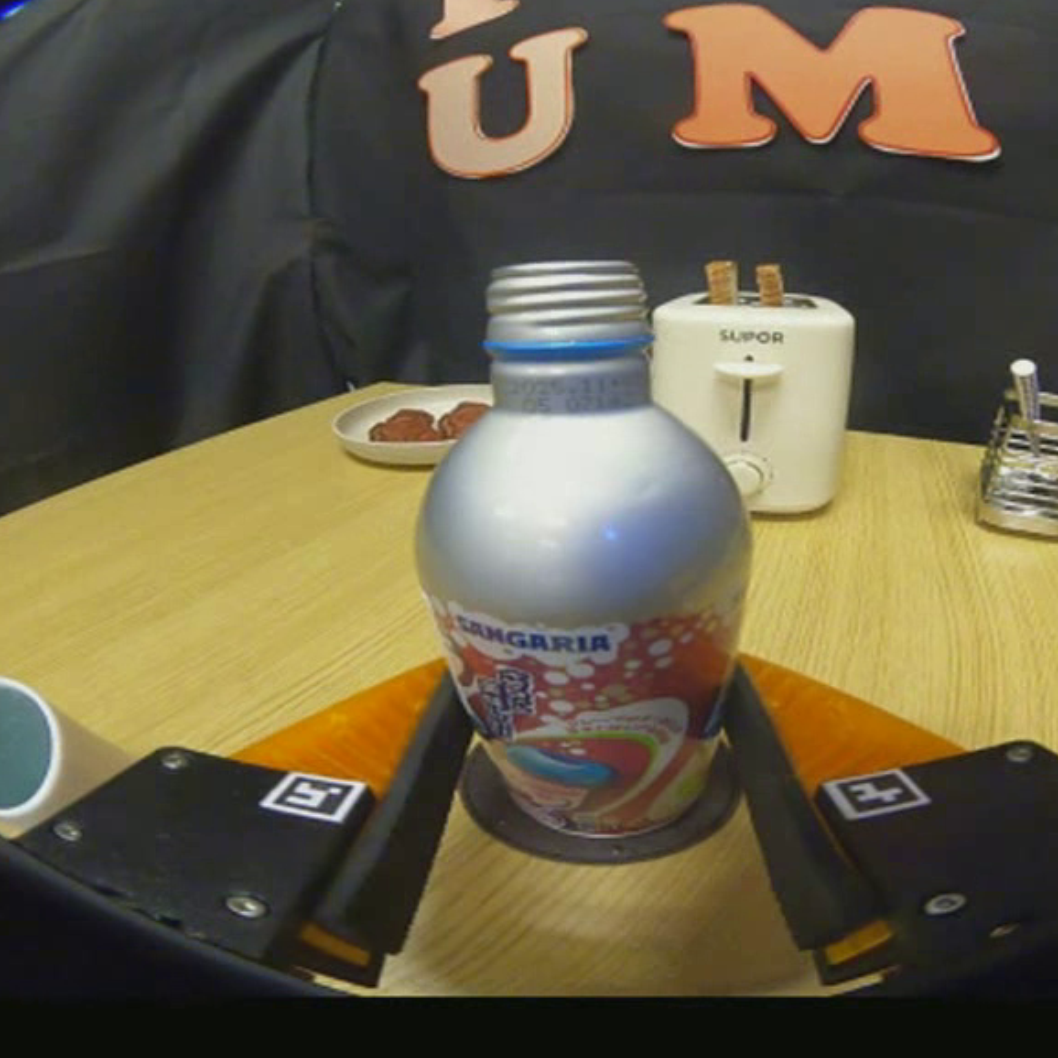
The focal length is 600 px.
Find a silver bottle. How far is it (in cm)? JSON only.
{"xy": [584, 548], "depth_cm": 9.2}
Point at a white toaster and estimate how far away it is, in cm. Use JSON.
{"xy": [758, 392], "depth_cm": 37.9}
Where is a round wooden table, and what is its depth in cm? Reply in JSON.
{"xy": [218, 584], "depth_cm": 33.2}
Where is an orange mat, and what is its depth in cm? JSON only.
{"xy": [868, 734], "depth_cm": 9.8}
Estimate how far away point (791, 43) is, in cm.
49.8
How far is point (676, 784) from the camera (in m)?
0.127
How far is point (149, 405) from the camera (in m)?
0.666
